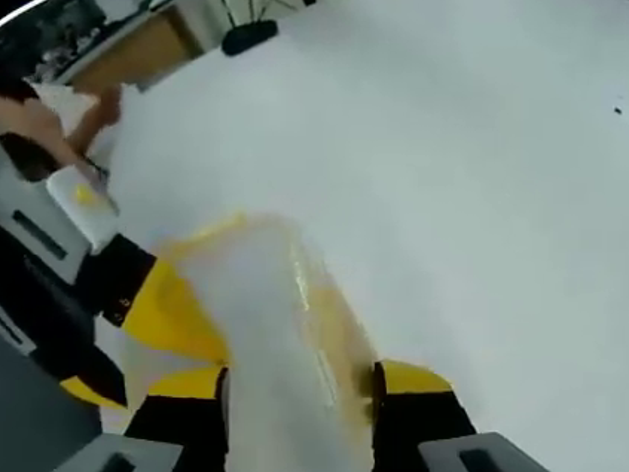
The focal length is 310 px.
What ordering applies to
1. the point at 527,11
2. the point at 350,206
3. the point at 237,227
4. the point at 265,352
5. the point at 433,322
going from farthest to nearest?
the point at 527,11 > the point at 237,227 > the point at 350,206 > the point at 265,352 > the point at 433,322

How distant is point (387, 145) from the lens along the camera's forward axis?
0.856 ft

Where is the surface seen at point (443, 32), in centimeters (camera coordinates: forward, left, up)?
(33.0, -17.8, 26.7)

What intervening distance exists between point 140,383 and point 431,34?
19.89 inches

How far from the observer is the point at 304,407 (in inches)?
7.07

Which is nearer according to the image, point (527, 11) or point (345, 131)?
point (345, 131)

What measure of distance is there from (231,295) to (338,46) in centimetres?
34.3

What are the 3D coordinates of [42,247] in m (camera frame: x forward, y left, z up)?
(0.081, 0.096, -0.006)

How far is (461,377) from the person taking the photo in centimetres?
16.1

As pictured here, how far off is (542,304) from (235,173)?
284 millimetres

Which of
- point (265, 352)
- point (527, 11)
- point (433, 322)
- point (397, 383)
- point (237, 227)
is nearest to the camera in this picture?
point (397, 383)

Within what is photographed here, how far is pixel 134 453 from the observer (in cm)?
4.6

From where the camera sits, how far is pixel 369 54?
0.34m

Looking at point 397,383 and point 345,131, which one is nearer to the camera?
point 397,383

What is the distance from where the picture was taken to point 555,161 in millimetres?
203

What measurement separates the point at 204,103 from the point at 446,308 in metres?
0.39

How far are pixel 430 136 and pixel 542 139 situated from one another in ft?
0.35

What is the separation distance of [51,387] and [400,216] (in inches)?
14.51

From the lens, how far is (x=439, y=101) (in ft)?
0.88

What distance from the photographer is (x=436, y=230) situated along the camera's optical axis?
21.2 centimetres

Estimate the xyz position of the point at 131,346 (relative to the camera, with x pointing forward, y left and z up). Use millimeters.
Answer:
(236, 162, -102)

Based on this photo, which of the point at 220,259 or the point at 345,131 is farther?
the point at 345,131

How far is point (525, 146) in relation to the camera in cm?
21.9
